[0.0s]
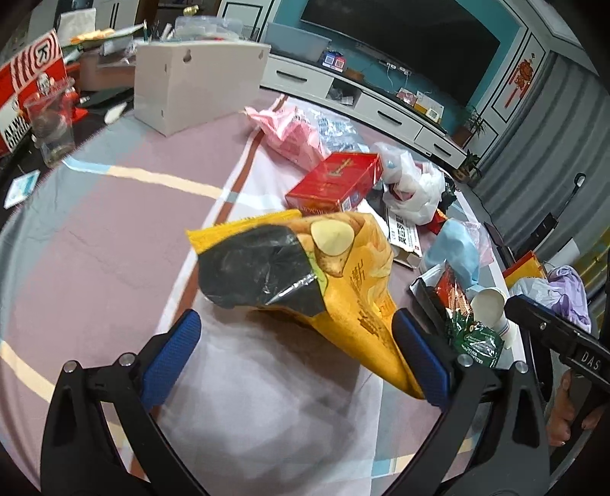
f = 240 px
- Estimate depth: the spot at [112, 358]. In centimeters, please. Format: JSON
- {"value_cm": 10.1}
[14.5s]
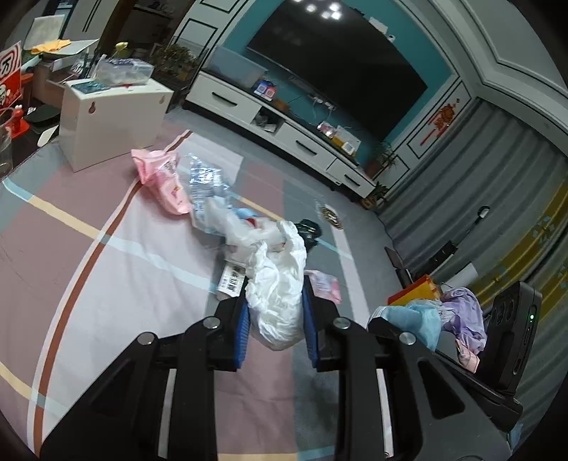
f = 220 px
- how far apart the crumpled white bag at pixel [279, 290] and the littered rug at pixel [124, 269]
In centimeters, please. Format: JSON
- {"value_cm": 19.5}
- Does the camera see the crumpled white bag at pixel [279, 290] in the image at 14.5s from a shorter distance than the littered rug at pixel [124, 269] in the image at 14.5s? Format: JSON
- {"value": true}
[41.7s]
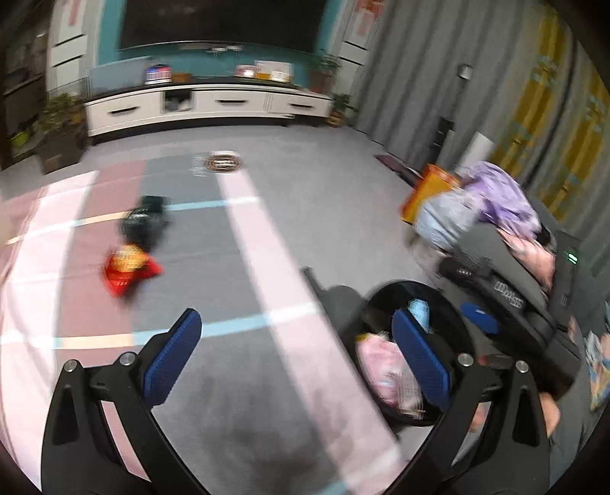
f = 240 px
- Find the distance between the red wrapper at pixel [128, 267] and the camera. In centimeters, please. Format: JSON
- {"value_cm": 21.0}
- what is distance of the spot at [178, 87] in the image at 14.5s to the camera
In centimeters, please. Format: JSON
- {"value_cm": 124.8}
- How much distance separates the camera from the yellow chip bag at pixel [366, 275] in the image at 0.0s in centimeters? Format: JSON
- {"value_cm": 13.4}
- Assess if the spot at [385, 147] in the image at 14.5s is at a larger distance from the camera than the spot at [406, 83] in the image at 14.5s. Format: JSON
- {"value": true}
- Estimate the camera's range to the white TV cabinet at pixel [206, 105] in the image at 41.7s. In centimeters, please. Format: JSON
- {"value_cm": 141.6}
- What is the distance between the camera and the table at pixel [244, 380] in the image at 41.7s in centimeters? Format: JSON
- {"value_cm": 19.2}
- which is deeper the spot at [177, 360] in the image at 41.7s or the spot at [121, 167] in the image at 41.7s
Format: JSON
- {"value": "spot at [121, 167] in the image at 41.7s"}
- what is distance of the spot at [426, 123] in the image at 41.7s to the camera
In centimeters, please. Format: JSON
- {"value_cm": 165.2}
